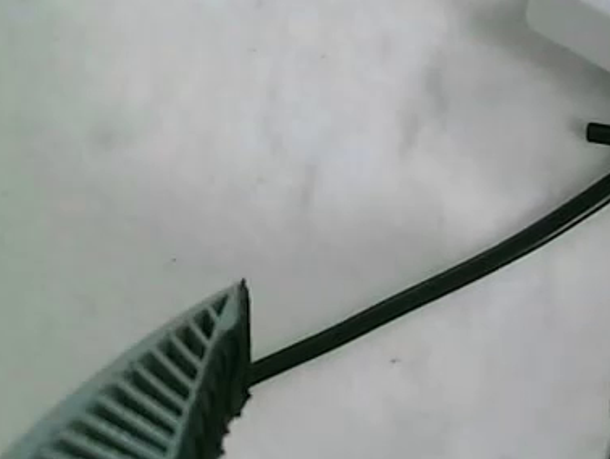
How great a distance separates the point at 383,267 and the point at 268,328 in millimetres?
30

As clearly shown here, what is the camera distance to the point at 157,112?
18.1 cm

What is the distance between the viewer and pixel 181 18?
18.3 cm

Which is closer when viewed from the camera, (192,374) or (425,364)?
(192,374)

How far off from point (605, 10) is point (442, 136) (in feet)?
0.148

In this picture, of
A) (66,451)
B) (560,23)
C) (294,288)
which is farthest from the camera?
(294,288)

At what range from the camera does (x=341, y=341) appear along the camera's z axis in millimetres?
167

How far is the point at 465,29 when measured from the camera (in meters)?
0.173

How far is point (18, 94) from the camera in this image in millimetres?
187

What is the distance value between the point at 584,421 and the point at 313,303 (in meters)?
0.063

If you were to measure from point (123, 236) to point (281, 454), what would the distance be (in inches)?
2.50

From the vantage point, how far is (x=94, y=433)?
8.9cm

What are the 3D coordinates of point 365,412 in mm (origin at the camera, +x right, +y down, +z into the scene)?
(14, 41, 167)

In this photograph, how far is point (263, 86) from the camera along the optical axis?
17.8 centimetres

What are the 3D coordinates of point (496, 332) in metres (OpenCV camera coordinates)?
(0.043, 0.023, 0.166)

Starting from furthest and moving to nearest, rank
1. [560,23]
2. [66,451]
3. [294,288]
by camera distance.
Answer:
[294,288] → [560,23] → [66,451]

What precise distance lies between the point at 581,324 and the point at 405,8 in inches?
3.29

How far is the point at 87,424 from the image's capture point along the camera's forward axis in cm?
8.9

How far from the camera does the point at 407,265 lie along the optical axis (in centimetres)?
16.9

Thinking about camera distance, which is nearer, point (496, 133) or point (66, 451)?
point (66, 451)

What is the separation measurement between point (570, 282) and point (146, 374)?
4.13 inches

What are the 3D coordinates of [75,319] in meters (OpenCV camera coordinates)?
(-0.056, 0.022, 0.178)
